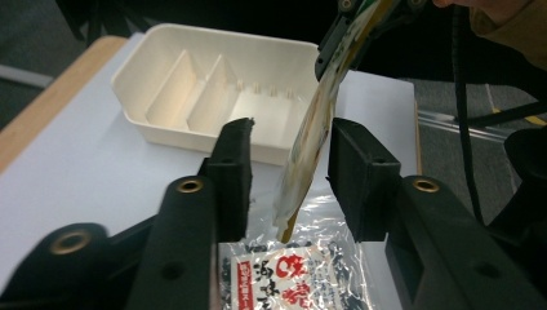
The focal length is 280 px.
### So how far away from us is the point at [276, 172] in this picture? Roughly is fine.
Approx. 36 cm.

### Could you estimate how much farther the point at [101, 13] is from the camera than the point at [343, 239]? Roughly is fine.
Approx. 95 cm.

### Need depth of the point at [418, 297] from the camera. Roughly is fine.
Approx. 6 cm.

### What's the depth of the point at [173, 51] in this frame? Roughly is fine.
Approx. 40 cm.

### Which of the point at [521, 113] and the point at [30, 162] is at the greater distance from the camera?
The point at [521, 113].

### Give me the direct distance from the point at [343, 239] to the point at [521, 113]. Roughly is fine.
Approx. 128 cm.

